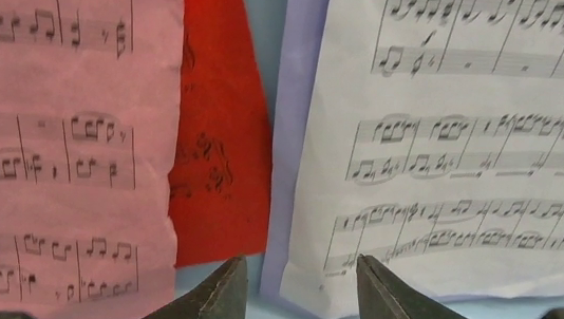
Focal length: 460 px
### How far away does the surface at <548, 289> sit from the point where this was shot (millimetres)? A rough figure will do. Don't use digits.
two hundred millimetres

### What depth does the camera see the surface at <416, 110> at (millimetres)? A rough figure will do. Don't use digits.
one hundred forty-eight millimetres

### whats closer to the camera the surface at <339, 279> or the surface at <165, 170>
the surface at <165, 170>

